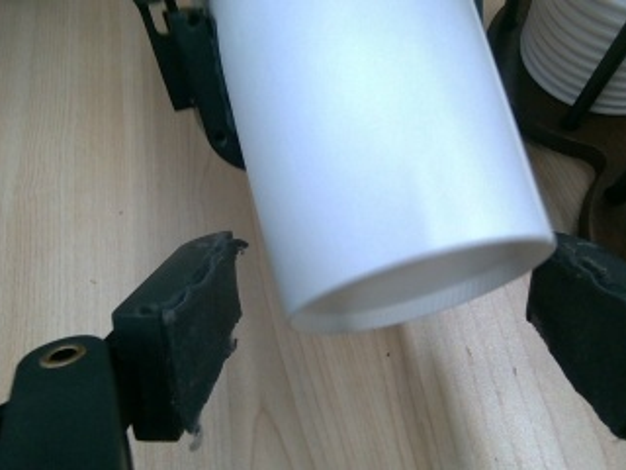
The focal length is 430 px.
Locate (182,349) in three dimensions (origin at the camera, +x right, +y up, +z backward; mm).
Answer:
(-21, -18, -71)

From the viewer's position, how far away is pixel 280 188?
82 millimetres

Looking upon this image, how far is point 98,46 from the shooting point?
25.6cm

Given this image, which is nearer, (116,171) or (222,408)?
(222,408)

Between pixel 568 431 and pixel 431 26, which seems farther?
pixel 568 431

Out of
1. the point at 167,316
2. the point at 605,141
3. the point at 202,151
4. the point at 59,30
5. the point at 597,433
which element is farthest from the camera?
the point at 59,30

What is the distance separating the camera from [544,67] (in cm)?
17.6

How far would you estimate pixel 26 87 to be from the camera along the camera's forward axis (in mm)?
250

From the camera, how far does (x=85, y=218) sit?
20.7cm

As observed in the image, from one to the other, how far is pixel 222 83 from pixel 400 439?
12.8 centimetres

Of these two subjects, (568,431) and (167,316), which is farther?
(568,431)

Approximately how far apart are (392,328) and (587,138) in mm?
116

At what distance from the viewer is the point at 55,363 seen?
65 mm

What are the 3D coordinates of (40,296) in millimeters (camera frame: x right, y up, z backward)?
(-117, -27, -193)

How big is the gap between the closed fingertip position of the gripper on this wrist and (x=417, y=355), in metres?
0.064

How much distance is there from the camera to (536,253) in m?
0.070

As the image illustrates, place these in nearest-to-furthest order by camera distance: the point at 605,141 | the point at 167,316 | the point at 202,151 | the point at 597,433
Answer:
the point at 167,316 → the point at 597,433 → the point at 605,141 → the point at 202,151

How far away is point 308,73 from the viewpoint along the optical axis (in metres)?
0.078

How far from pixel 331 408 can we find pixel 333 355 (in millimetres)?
19

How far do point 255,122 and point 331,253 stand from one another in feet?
0.105

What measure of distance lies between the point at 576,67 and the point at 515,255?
135 millimetres

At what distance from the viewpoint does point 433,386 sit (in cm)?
15.2

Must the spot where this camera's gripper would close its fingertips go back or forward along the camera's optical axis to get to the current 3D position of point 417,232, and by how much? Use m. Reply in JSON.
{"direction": "back", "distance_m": 0.041}

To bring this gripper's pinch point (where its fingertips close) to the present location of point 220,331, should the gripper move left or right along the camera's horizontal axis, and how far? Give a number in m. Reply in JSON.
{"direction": "left", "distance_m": 0.037}

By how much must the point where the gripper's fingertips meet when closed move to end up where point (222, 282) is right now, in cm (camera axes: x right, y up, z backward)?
(-3.6, -0.3, 2.4)

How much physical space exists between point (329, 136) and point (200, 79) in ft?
0.152

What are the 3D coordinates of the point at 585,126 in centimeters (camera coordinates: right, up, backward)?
(11.8, 4.7, -17.3)
